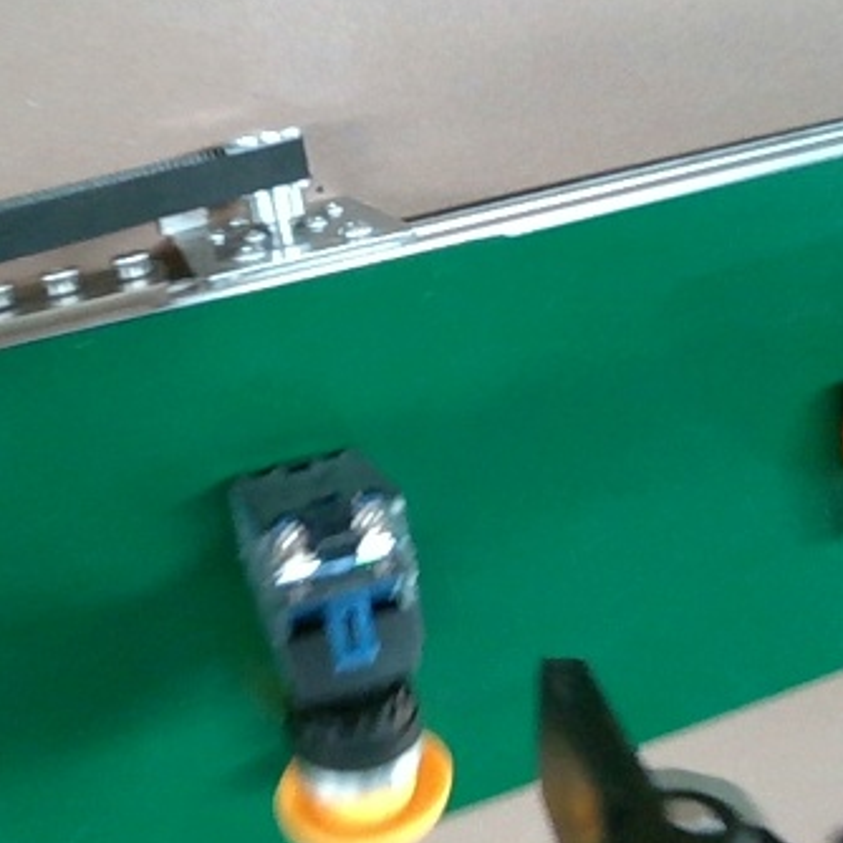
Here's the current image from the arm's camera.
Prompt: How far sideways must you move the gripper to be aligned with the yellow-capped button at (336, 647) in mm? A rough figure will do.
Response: 12 mm right

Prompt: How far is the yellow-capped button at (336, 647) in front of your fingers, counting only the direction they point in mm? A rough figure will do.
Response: 25 mm

